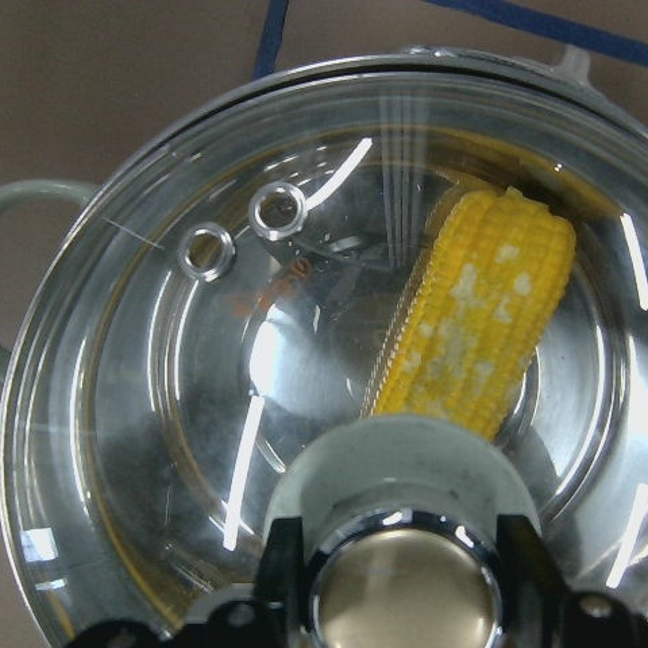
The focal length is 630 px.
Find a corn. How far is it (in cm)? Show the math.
Pixel: (498, 266)
Edges: (418, 289), (537, 344)
Apparent size = √((537 − 418)² + (344 − 289)²) = 131 px
Actual size ≈ 4.7 cm
Distance = focal length × actual size / apparent size = 630 × 4.7 / 131 = 22.6 cm
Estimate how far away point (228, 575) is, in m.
0.265
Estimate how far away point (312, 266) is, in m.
0.281
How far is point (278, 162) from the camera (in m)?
0.203
